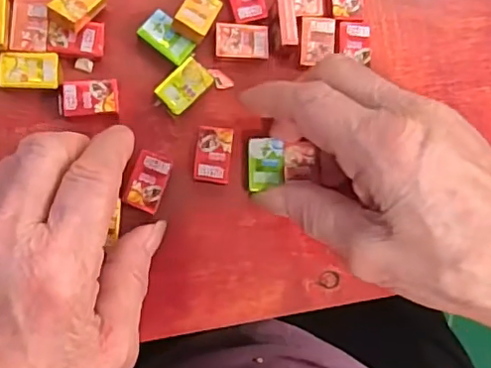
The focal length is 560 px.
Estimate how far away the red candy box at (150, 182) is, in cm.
25.7
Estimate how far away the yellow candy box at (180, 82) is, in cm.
26.6
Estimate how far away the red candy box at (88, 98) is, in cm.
25.9
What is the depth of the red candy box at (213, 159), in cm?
26.3
